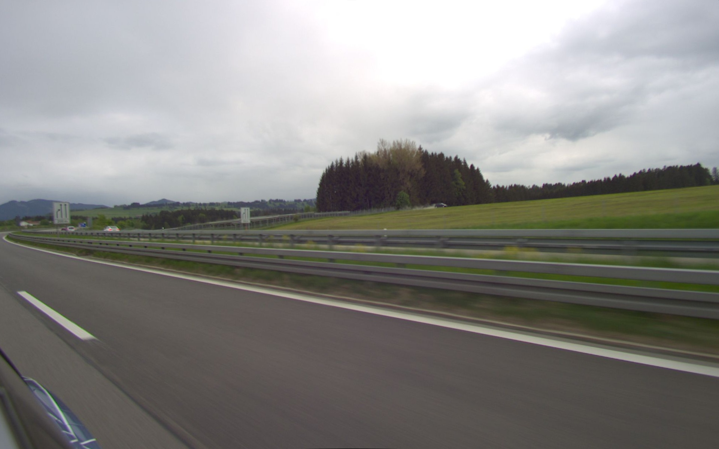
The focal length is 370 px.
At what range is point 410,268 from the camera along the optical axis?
27.5 feet

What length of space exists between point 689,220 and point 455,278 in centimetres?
2490

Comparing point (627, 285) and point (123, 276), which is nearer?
point (627, 285)

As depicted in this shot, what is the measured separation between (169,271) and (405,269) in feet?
31.8

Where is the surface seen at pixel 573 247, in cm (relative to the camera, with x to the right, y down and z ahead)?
(469, 50, 796)

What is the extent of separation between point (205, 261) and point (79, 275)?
4112 millimetres

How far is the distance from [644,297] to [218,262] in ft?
34.7

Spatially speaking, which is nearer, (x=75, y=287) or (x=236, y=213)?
(x=75, y=287)

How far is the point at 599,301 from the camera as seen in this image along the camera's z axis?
5.03 m

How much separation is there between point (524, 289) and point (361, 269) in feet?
10.9

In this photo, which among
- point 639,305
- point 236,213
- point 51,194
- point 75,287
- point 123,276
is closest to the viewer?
point 639,305

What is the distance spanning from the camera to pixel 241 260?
11.0m

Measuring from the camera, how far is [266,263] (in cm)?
1017

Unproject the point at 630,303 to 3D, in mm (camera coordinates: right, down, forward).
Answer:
(3574, 1010, 4824)

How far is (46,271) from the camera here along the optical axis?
13.7m

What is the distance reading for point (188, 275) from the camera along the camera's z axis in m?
12.1

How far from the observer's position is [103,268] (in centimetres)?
1495

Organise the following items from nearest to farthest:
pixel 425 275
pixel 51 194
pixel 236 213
1. pixel 425 275
2. pixel 51 194
3. pixel 236 213

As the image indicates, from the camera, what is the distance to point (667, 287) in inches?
182

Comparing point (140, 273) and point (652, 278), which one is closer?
point (652, 278)

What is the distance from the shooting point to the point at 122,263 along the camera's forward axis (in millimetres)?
16641

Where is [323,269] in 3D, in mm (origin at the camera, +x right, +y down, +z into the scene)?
(-711, 1056, 8695)

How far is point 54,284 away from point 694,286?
13.9 meters
